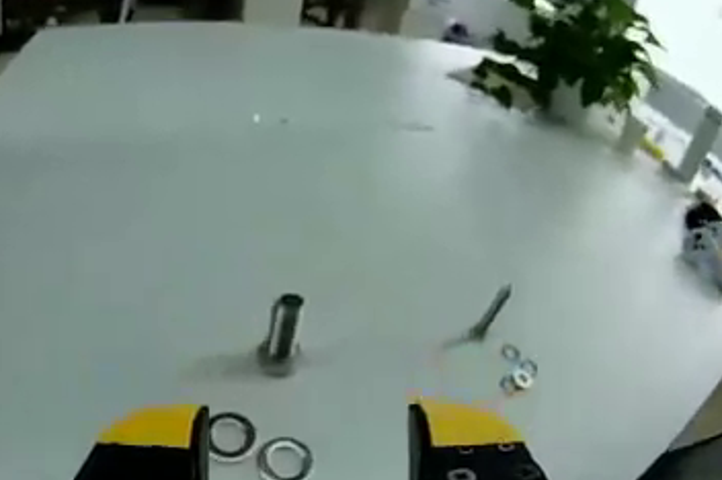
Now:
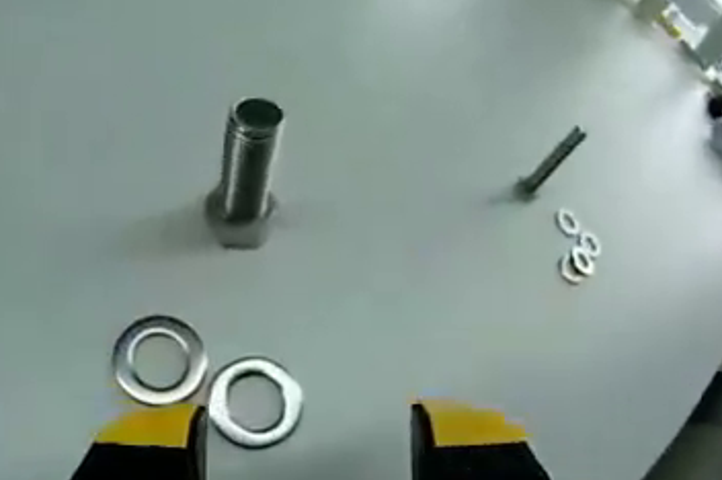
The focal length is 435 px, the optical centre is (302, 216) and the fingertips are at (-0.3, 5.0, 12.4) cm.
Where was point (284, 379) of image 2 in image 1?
[306, 452]
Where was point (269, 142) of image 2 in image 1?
[296, 316]
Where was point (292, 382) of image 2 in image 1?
[311, 454]
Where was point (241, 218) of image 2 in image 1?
[280, 358]
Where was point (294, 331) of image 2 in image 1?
[313, 425]
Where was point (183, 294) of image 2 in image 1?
[243, 402]
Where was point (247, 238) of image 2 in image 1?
[283, 370]
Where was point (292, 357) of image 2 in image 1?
[313, 440]
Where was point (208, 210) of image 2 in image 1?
[258, 353]
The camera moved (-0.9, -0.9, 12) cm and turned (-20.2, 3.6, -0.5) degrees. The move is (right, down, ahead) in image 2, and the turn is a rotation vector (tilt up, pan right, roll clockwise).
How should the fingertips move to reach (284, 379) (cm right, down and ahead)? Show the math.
Same point in image 1: (306, 452)
Lens distortion: too large to triangulate
Depth by eye ~ 15.7 cm
Right of the camera ~ -0.7 cm
Down from the camera ~ 6.2 cm
From the fingertips = (right, down, depth) - fingertips = (-0.7, 6.2, 15.7) - (-0.3, 5.0, 12.4) = (-0.4, 1.2, 3.3) cm
If I closed now, would that point be between the fingertips? no
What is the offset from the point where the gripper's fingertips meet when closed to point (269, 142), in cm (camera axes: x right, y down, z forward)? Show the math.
Same point in image 1: (296, 316)
Lens distortion: too large to triangulate
Depth by eye ~ 14.0 cm
Right of the camera = (x - centre x) * depth / focal length = (269 - 302) * 14.0 / 435 = -1.1 cm
Down from the camera = (y - centre y) * depth / focal length = (142 - 216) * 14.0 / 435 = -2.4 cm
From the fingertips = (right, down, depth) - fingertips = (-1.1, -2.4, 14.0) - (-0.3, 5.0, 12.4) = (-0.8, -7.4, 1.6) cm
If I closed now, would that point be between the fingertips? no
